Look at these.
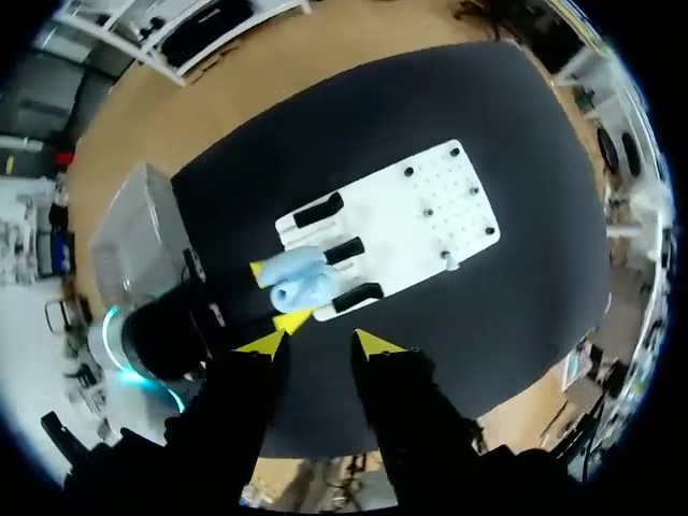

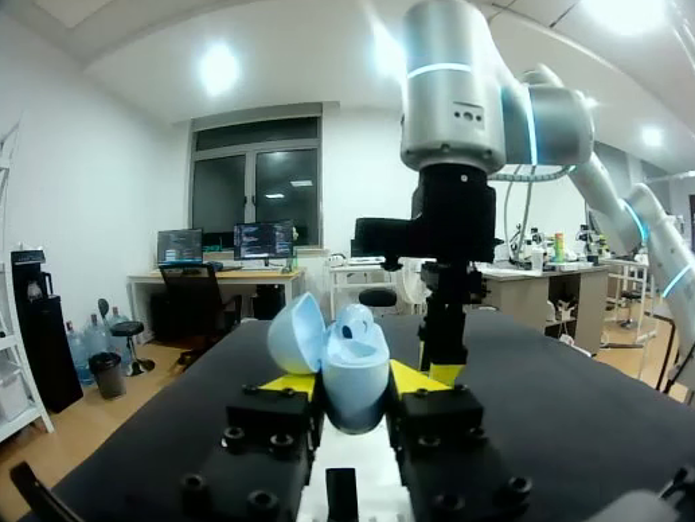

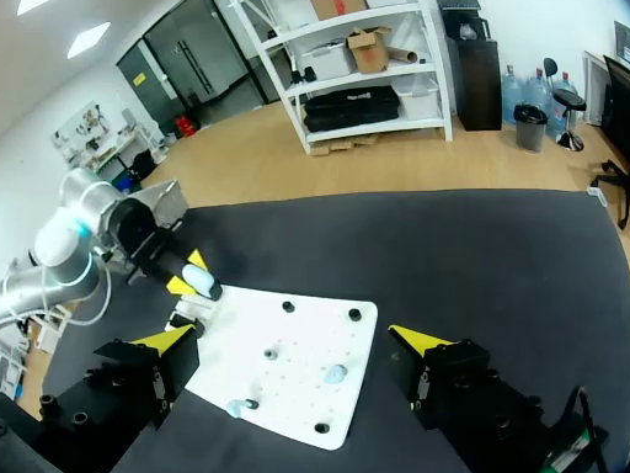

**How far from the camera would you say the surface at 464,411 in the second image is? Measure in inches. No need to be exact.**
3

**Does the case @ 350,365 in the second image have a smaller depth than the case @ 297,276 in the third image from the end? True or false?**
True

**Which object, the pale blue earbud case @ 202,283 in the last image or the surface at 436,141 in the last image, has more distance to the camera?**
surface at 436,141 in the last image

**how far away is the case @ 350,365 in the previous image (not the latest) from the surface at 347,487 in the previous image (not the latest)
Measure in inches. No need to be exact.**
5

